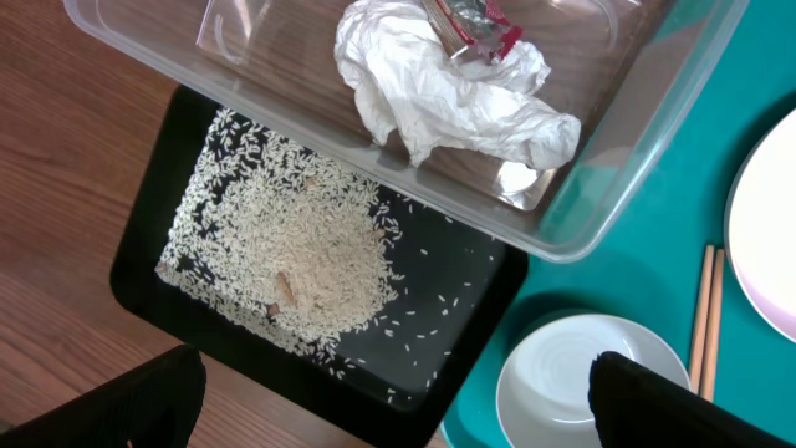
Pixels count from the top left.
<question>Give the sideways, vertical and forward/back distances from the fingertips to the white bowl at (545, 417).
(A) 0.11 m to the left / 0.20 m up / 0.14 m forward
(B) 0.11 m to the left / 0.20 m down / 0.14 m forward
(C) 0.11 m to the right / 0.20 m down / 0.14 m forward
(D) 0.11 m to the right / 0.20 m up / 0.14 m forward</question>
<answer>C</answer>
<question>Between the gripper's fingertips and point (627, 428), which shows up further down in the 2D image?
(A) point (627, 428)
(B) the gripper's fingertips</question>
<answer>A</answer>
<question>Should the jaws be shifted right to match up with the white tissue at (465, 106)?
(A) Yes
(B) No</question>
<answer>A</answer>
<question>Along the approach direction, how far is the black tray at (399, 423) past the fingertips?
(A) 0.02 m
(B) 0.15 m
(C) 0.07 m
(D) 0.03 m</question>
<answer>B</answer>
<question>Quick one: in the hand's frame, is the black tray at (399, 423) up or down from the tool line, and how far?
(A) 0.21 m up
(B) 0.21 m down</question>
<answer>B</answer>
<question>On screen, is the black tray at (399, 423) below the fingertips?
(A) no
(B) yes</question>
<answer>B</answer>
